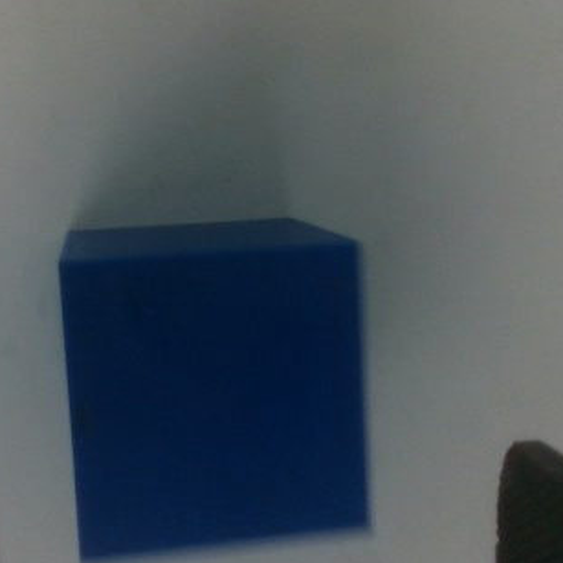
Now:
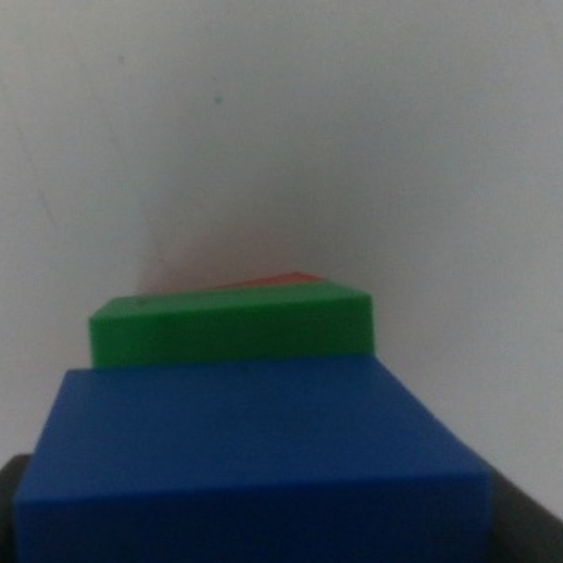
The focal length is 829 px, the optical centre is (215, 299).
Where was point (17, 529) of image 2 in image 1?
on the gripper
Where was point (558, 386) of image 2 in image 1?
out of view
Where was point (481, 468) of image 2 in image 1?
on the gripper
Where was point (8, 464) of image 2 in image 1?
on the gripper
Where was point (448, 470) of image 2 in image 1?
on the gripper
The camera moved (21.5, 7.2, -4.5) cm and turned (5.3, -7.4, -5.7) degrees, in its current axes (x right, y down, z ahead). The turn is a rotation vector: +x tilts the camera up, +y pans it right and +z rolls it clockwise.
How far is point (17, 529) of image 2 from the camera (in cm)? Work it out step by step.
In image 1: it moves with the camera, so can't triangulate
Estimated depth ≈ 9.7 cm
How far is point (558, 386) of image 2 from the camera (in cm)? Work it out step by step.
In image 1: out of view, so can't triangulate
Estimated depth ≈ 24.8 cm
